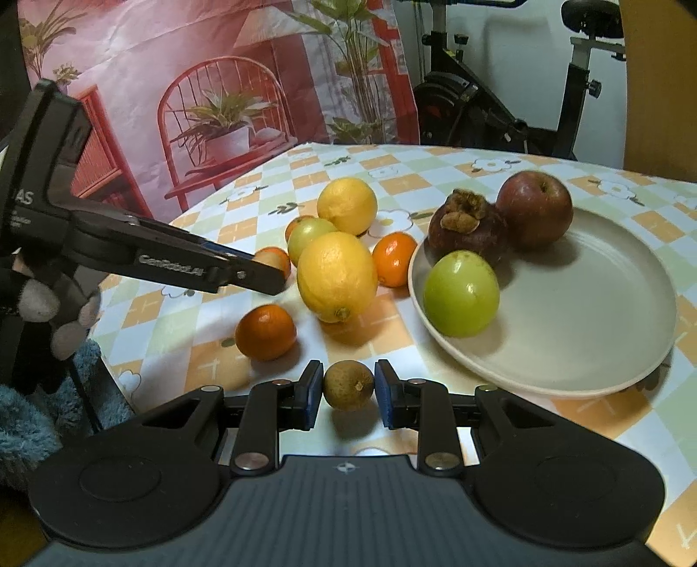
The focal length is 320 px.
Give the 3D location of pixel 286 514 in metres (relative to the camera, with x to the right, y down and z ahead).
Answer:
(-0.010, 0.036, 0.042)

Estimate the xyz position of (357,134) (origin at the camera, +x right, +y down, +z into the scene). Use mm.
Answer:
(39, -544, 1065)

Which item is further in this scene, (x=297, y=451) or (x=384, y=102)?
(x=384, y=102)

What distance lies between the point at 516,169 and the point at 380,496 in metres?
0.435

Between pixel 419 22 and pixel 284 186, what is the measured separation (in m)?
1.418

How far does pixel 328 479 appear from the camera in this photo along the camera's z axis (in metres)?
0.052

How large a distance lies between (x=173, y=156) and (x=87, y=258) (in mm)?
890

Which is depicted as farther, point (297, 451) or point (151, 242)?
point (297, 451)

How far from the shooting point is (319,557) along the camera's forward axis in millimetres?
34

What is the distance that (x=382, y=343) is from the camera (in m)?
0.203

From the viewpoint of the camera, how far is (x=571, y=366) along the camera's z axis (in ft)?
0.479

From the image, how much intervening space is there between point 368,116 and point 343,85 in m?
0.150

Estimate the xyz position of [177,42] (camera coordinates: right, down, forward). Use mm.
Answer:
(-482, -700, 636)

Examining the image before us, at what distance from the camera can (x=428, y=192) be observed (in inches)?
13.91

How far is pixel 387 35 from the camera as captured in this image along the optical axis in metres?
0.906

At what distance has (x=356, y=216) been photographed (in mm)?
281

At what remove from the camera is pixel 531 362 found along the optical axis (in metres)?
0.157

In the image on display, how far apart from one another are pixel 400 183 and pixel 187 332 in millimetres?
298

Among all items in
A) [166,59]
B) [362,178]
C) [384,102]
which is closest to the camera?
[362,178]

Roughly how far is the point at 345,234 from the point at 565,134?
3.079ft

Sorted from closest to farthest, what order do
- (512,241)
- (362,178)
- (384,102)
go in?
(512,241) → (362,178) → (384,102)

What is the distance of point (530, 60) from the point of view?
87.5cm

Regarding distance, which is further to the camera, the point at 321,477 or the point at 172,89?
the point at 172,89
